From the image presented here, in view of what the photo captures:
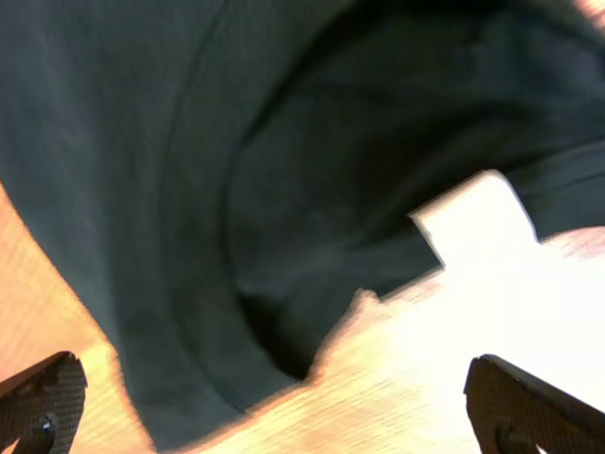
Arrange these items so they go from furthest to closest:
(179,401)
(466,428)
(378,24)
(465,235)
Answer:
(179,401) > (466,428) > (465,235) > (378,24)

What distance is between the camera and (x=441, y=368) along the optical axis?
7.82 inches

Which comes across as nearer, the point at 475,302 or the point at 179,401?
the point at 475,302

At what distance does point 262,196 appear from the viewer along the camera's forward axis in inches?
7.11

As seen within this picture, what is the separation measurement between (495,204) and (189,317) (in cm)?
15.1

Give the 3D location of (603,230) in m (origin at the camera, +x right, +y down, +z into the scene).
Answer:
(0.116, 0.001, 0.166)

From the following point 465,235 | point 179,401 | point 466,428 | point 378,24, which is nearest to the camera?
point 378,24

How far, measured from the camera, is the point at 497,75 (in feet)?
0.50

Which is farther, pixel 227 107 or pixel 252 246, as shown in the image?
pixel 252 246

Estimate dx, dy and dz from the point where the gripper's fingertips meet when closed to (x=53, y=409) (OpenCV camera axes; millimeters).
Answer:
(-44, 2, -16)

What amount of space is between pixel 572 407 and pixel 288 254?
127mm

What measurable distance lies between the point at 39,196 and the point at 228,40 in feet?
0.41

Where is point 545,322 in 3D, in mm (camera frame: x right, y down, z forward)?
(104, 41, 182)

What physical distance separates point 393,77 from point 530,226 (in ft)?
0.26

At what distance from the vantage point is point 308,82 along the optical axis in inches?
6.35

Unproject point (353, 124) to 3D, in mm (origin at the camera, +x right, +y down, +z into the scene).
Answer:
(20, -41, 167)

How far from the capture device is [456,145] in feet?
0.53

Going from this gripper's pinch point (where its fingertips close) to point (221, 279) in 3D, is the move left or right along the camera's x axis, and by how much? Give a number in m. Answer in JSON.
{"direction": "left", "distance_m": 0.033}

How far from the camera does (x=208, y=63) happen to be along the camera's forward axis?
16.1 cm

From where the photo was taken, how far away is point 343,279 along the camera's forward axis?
0.19m

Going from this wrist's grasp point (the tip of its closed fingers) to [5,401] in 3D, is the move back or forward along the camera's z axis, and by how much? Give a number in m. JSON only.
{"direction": "back", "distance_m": 0.029}

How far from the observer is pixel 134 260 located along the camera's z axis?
200mm

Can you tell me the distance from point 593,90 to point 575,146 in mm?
20

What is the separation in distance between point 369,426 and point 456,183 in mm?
136

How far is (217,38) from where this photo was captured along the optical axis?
0.515ft

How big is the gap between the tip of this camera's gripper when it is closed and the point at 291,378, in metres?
0.13

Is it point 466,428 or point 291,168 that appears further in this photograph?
point 466,428
